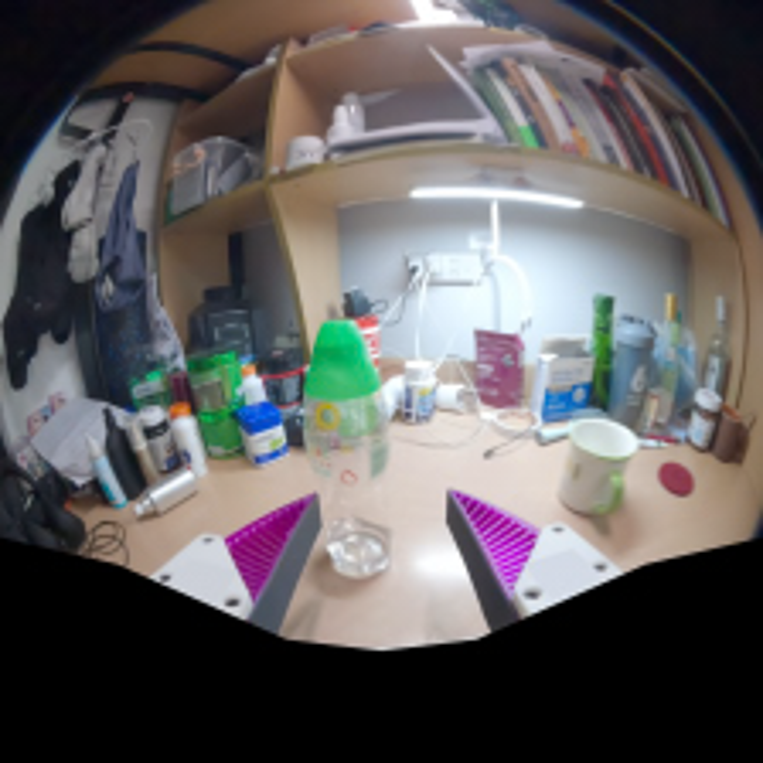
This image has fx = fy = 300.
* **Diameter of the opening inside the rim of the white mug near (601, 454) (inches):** 3.5
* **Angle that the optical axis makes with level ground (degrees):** 18
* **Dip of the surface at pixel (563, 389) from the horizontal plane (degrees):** 89
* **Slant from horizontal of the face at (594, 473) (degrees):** 87
